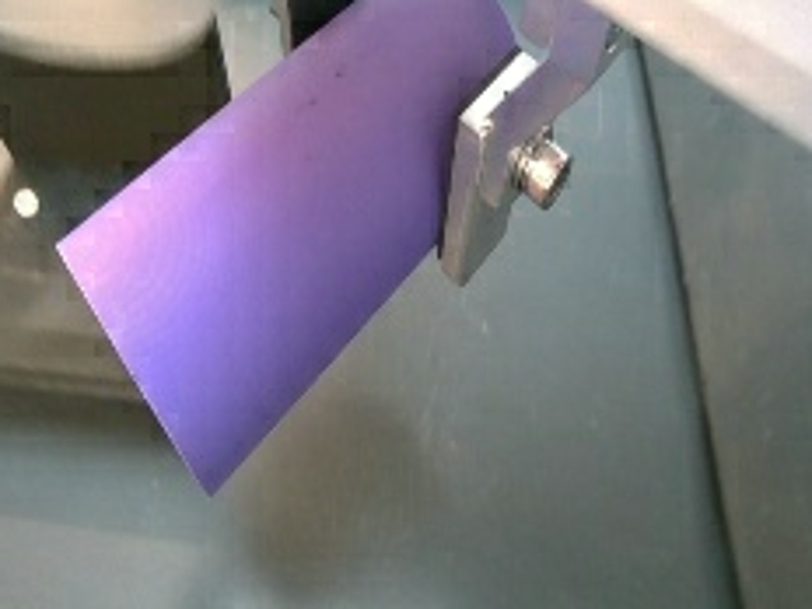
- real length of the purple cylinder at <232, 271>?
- 9.0 centimetres
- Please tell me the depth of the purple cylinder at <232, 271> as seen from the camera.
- 9.8 centimetres
